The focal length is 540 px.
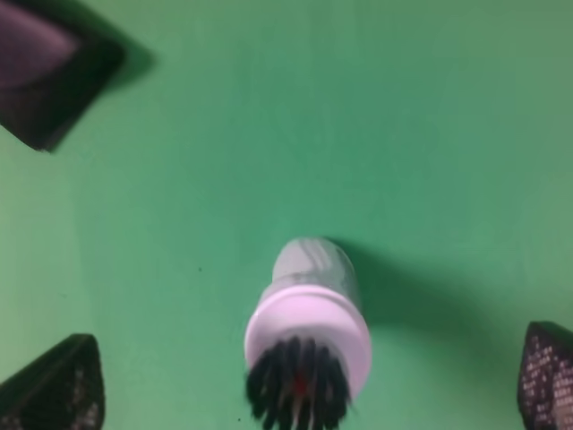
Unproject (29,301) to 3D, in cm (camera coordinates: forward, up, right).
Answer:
(30.1, -4.5, -14.0)

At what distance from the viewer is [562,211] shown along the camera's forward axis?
275 mm

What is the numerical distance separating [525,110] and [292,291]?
178mm

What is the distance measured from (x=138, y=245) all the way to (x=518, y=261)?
20.0 centimetres

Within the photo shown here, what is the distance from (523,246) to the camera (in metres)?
0.277

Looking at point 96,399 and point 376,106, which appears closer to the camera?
point 96,399

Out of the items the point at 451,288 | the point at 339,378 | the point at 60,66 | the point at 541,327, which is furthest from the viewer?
the point at 451,288

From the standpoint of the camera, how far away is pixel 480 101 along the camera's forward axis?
0.277 m

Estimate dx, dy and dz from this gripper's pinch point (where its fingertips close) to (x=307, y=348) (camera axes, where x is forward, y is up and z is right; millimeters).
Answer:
(31, -5, 2)

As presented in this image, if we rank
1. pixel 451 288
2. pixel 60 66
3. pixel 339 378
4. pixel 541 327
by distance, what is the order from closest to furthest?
1. pixel 541 327
2. pixel 339 378
3. pixel 60 66
4. pixel 451 288

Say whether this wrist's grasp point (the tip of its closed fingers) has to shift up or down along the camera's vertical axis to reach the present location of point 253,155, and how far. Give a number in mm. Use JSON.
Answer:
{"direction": "up", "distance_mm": 65}

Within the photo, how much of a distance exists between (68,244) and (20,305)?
0.044 metres

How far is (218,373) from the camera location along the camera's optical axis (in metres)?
0.293

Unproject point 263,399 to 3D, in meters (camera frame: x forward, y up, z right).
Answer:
(0.140, -0.047, -0.005)

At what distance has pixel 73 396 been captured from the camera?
105mm

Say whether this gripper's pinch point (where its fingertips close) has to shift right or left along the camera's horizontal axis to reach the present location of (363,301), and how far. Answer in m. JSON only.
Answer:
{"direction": "right", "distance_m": 0.037}

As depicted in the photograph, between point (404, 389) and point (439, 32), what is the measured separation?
0.606 feet

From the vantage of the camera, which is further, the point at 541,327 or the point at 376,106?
the point at 376,106

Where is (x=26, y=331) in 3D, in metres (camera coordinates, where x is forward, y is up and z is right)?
(0.301, -0.062, -0.143)

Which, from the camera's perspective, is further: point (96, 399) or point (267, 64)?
point (267, 64)

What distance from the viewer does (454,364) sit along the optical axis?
0.923 feet

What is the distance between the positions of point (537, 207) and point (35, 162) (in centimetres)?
26.6

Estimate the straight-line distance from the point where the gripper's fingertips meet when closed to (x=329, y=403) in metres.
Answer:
0.025

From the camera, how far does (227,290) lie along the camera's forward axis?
11.44 inches

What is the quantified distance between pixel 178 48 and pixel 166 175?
0.220 feet

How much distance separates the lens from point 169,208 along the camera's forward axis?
292 mm

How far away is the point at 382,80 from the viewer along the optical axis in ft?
0.920
